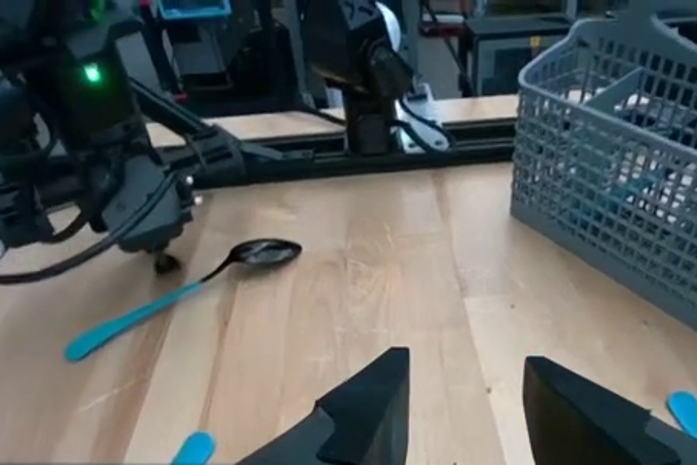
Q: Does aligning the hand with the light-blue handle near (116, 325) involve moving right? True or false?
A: false
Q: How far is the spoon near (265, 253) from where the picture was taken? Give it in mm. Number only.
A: 436
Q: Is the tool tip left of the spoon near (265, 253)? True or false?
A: false
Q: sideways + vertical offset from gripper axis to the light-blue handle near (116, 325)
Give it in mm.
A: 253 left / 113 down
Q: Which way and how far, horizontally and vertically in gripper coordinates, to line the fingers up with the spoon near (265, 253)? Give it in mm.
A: 151 left / 74 down
